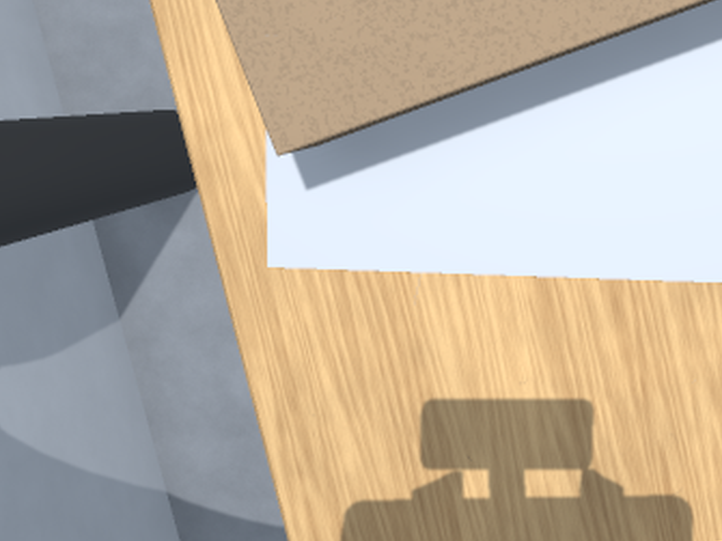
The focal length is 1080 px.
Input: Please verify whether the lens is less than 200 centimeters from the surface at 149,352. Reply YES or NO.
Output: YES
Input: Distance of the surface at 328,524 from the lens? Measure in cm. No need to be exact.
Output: It's 54 centimeters away.
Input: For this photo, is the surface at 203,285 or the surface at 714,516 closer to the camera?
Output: Closer: the surface at 714,516
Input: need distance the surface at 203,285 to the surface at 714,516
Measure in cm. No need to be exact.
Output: Best guess: 78 centimeters.
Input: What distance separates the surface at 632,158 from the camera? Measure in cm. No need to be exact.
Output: The surface at 632,158 sits about 48 centimeters away.
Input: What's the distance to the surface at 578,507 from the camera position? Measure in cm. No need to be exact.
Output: 51 centimeters or so.
